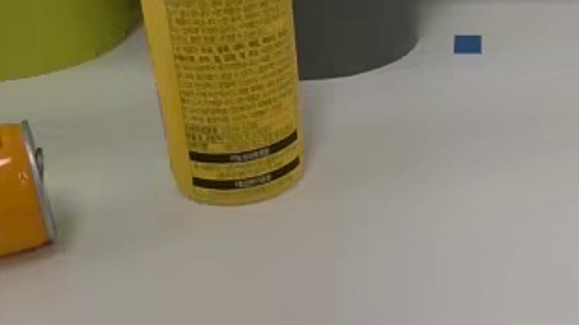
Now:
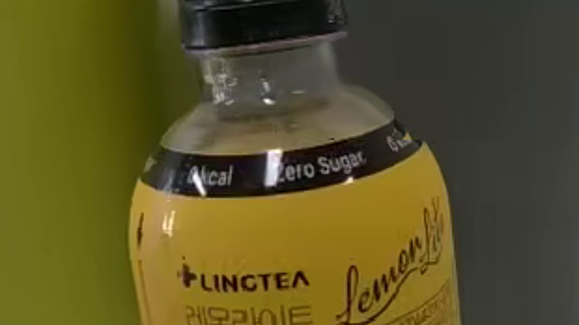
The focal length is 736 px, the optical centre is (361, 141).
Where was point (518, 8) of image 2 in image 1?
out of view
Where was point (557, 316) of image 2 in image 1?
out of view
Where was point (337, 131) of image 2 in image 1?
out of view
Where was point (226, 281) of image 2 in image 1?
out of view
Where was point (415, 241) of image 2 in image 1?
out of view
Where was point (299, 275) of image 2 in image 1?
out of view
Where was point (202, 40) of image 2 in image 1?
out of view
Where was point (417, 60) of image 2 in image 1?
out of view
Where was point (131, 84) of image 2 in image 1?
out of view
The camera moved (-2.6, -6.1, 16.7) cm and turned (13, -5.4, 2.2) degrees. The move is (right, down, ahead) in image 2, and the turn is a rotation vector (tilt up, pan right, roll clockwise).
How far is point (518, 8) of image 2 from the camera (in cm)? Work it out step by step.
In image 1: out of view, so can't triangulate
Depth ≈ 24.7 cm
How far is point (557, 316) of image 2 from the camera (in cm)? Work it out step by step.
In image 1: out of view, so can't triangulate
Depth ≈ 29.7 cm
